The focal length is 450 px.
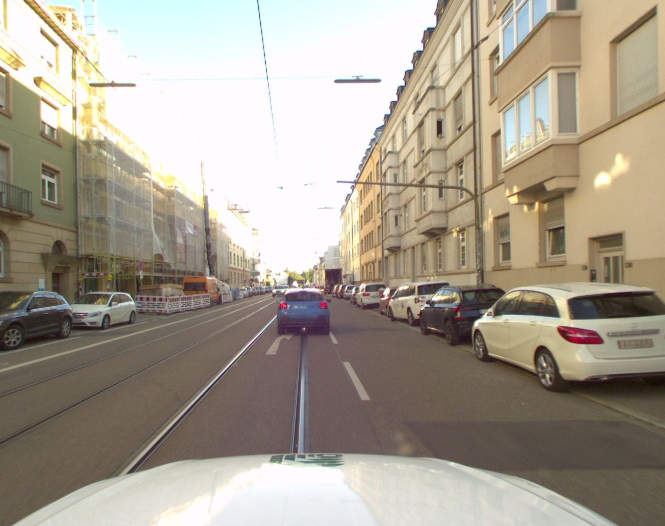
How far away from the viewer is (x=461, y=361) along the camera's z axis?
30.8 ft

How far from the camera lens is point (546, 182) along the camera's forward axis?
13509mm

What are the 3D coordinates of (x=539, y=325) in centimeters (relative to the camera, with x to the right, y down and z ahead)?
(312, 96, 700)

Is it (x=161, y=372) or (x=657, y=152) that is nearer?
(x=161, y=372)

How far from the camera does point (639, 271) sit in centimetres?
1071

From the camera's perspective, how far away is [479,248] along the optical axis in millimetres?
19031

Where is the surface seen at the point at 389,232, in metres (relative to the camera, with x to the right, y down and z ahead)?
(4.47, -2.40, 36.71)

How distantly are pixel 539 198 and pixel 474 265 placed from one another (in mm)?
6015

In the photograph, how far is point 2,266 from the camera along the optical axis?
17624 mm

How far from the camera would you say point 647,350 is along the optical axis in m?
6.27

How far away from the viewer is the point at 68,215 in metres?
22.5

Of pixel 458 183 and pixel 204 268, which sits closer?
pixel 458 183

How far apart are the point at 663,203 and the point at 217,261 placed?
4682cm

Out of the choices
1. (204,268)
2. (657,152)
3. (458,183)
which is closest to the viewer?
(657,152)

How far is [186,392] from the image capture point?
6350 mm

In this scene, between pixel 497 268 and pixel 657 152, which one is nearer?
pixel 657 152

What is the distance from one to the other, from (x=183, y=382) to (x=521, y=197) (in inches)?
496

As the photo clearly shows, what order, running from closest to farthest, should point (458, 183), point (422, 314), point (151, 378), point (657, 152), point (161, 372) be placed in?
point (151, 378) → point (161, 372) → point (657, 152) → point (422, 314) → point (458, 183)

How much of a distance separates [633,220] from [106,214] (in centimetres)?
2270

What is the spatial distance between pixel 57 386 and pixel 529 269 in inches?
564

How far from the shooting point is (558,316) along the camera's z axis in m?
6.61

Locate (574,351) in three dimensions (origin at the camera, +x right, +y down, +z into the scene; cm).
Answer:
(329, 121, 634)

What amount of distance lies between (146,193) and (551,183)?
24494 millimetres
